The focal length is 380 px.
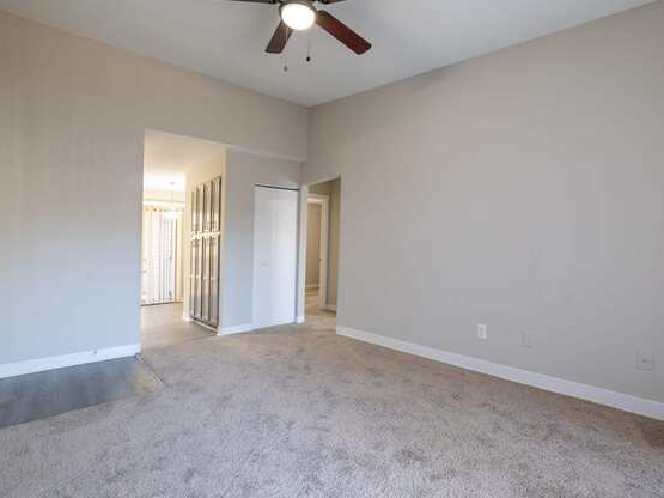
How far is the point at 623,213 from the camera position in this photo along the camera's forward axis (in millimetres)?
2842

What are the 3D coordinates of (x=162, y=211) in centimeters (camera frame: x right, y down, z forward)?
(-348, -77, 773)

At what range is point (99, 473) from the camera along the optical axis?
6.10 ft

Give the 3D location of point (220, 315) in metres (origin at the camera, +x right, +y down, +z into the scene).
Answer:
(-1.38, 0.82, 4.70)

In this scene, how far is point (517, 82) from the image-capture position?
11.0 ft

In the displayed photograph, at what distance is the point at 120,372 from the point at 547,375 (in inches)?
143

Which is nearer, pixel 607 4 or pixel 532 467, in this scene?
pixel 532 467

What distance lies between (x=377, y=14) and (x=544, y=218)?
7.00 feet

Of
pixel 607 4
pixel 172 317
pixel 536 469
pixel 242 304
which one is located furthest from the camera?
pixel 172 317

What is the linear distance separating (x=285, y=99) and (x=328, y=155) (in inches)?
35.6

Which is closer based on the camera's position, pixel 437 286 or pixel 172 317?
pixel 437 286

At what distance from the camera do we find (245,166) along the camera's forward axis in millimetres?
4864

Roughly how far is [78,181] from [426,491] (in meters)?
3.68

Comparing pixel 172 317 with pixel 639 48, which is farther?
pixel 172 317

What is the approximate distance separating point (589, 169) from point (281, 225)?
11.6 feet

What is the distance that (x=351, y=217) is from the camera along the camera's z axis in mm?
4756

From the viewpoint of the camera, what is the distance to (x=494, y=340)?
349 cm

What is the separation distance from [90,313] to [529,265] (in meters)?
3.99

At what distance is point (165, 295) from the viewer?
765 cm

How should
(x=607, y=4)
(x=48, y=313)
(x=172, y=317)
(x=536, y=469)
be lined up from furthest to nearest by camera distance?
(x=172, y=317) → (x=48, y=313) → (x=607, y=4) → (x=536, y=469)

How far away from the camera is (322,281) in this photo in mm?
6888

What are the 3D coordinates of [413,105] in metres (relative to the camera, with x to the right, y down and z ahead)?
(0.86, -1.53, 4.09)

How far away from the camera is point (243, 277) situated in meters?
4.86
